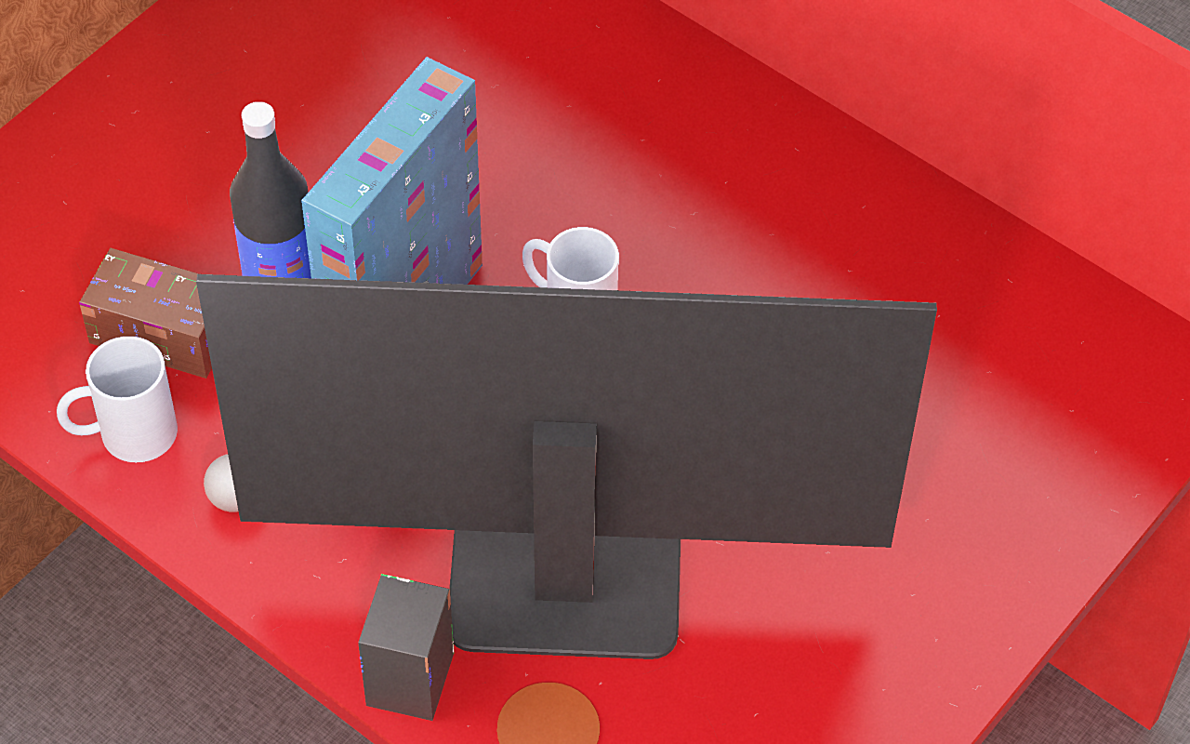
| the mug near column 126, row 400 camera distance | 2.60 meters |
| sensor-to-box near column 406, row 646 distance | 2.43 meters |
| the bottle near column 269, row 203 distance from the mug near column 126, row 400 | 0.23 meters |
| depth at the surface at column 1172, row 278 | 2.77 meters |
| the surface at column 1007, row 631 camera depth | 2.59 meters |
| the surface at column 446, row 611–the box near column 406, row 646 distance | 0.06 meters |
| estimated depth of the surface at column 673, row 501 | 2.49 meters |
